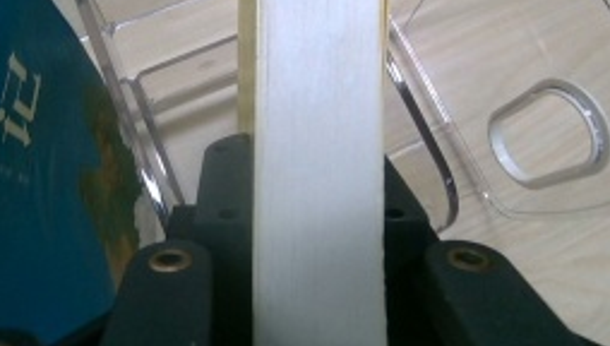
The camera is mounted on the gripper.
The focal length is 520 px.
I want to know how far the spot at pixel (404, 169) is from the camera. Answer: 31.0 centimetres
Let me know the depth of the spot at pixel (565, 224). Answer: 32.2 centimetres
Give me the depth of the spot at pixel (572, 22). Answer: 19.3 centimetres
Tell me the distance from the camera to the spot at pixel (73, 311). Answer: 17.0 centimetres
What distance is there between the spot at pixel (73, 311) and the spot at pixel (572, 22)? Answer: 20.0 centimetres
